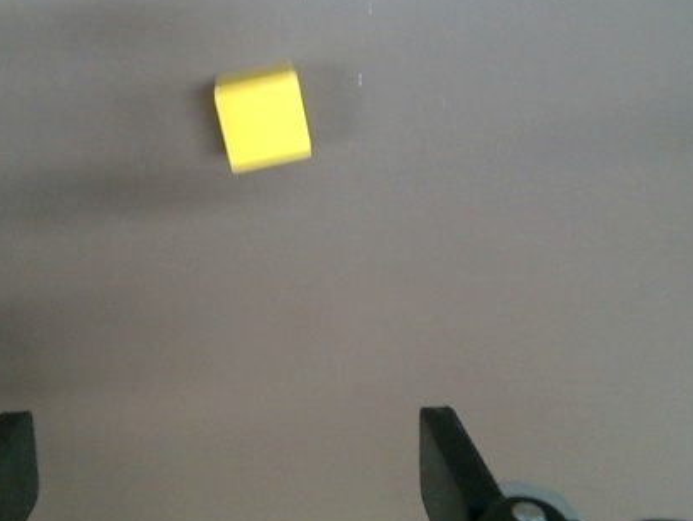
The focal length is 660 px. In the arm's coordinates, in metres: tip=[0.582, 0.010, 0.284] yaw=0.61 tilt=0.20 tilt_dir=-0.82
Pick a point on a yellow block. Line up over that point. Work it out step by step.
Yellow block: at (261, 107)
Going straight down, the gripper lands at: (237, 155)
Gap right in the picture ≈ 0.014 m
Gap up in the picture ≈ 0.029 m
Picture right, in the arm's axes = (cos(yaw), sin(yaw)) = (cos(0.61), sin(0.61)) = (0.820, 0.573)
Picture up, in the arm's axes = (-sin(yaw), cos(yaw)) = (-0.573, 0.820)
Move = gap right × picture right + gap up × picture up = 0.014 × (0.820, 0.573) + 0.029 × (-0.573, 0.820) = (-0.005, 0.032) m
Target = tip + move = (0.582, 0.010) + (-0.005, 0.032) = (0.577, 0.042) m
Distance to move = √((-0.005)² + 0.032²) = 0.032 m
Lined up to begin with (within 0.02 m)? 0.032 ≥ 0.02, so no
